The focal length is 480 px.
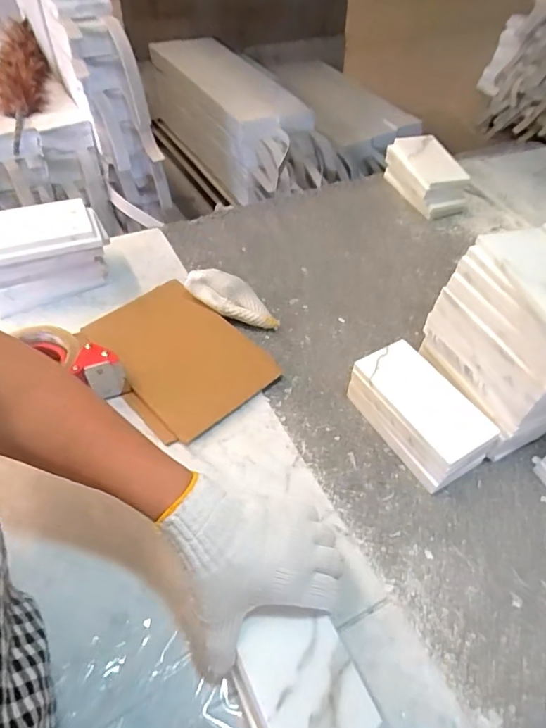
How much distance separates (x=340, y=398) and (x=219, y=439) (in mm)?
159

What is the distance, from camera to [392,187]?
2.922 ft

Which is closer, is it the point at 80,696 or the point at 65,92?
the point at 80,696

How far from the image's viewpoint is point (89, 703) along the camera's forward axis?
361 mm

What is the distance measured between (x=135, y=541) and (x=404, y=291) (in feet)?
1.666

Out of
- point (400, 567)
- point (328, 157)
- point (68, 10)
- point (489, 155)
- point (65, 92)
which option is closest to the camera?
point (400, 567)

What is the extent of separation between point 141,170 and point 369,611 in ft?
4.729

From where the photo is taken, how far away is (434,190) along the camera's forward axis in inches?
31.57

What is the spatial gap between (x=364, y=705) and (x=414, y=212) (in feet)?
2.450

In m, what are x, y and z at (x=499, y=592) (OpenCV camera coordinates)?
(0.214, 0.216, 0.453)

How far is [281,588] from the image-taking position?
34.2 cm

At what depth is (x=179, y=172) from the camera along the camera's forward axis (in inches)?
93.53

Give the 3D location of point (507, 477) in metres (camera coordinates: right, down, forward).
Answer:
(0.260, 0.125, 0.533)

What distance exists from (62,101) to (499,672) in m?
1.819

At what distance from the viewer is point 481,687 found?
0.398 metres

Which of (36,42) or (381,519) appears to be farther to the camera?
(36,42)

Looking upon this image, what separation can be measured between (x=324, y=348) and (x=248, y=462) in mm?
197

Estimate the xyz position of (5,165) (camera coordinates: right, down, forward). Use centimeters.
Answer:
(-76.5, -56.8, 137.6)

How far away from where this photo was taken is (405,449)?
1.712 feet

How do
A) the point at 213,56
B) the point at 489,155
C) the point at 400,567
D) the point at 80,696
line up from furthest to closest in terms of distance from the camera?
1. the point at 213,56
2. the point at 489,155
3. the point at 400,567
4. the point at 80,696

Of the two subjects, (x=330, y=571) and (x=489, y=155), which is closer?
(x=330, y=571)

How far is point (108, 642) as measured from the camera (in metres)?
0.391

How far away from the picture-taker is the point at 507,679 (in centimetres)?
40.7
